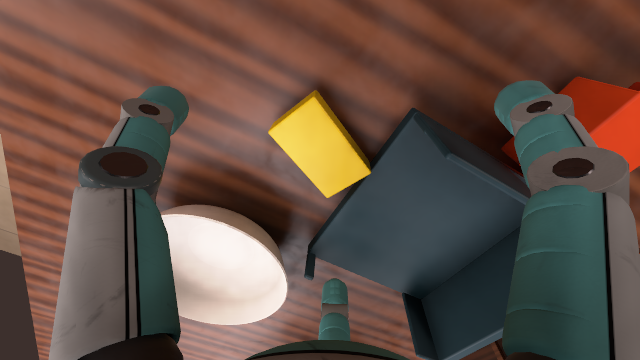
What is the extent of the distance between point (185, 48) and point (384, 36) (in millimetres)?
155

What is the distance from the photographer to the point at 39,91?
0.747ft

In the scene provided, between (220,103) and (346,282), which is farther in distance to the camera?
(346,282)

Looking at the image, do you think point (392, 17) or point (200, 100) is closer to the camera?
point (392, 17)

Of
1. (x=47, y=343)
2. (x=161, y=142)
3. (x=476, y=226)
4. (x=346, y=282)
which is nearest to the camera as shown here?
(x=161, y=142)

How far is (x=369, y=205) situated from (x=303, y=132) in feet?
0.332

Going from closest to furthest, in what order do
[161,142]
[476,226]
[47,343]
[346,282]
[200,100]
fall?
[161,142] < [200,100] < [476,226] < [346,282] < [47,343]

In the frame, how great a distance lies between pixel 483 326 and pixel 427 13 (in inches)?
10.98

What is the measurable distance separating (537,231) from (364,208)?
191 millimetres

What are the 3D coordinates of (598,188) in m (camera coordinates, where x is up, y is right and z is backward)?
(-0.002, 0.073, -0.067)

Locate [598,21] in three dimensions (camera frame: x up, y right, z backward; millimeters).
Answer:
(110, 193, -177)

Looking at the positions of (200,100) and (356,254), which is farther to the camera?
(356,254)

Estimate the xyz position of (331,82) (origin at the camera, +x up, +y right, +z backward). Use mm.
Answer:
(80, 9, -209)

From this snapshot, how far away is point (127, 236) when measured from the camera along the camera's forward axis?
6.7cm

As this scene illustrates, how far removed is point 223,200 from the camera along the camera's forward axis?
0.925 feet

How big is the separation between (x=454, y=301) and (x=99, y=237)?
325mm

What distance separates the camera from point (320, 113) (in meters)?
0.200

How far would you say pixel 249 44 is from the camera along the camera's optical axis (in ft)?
0.648

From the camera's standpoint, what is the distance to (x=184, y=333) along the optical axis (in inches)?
17.58

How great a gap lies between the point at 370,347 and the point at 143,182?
83mm

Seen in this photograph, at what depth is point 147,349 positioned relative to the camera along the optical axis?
5.3cm

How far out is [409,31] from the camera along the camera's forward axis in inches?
7.36

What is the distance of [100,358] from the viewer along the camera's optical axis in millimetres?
49
